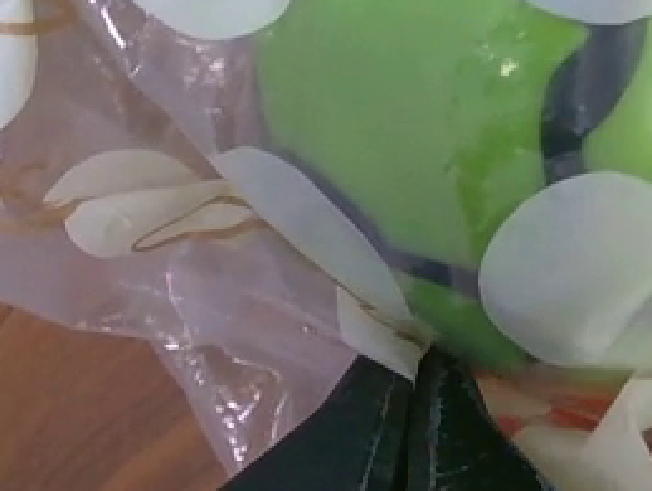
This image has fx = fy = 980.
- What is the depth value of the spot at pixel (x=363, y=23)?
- I'd say 12.0 cm.
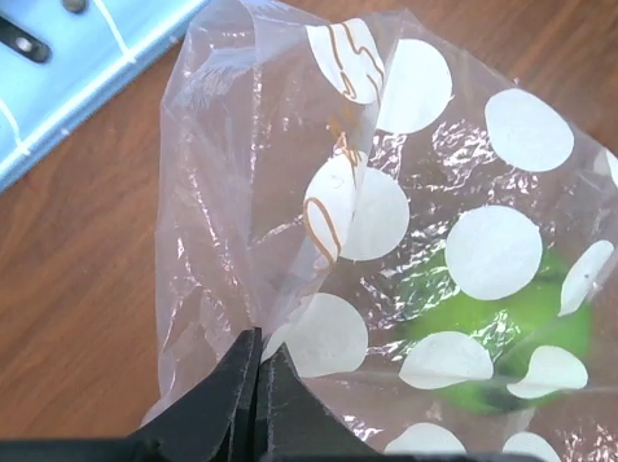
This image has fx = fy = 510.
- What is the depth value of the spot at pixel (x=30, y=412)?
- I'd say 32.0 cm.
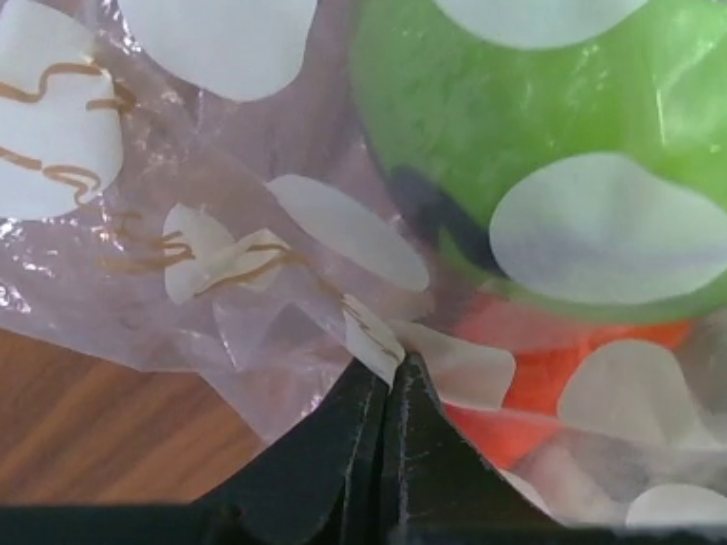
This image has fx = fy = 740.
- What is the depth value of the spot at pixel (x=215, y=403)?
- I'd say 21.3 cm.
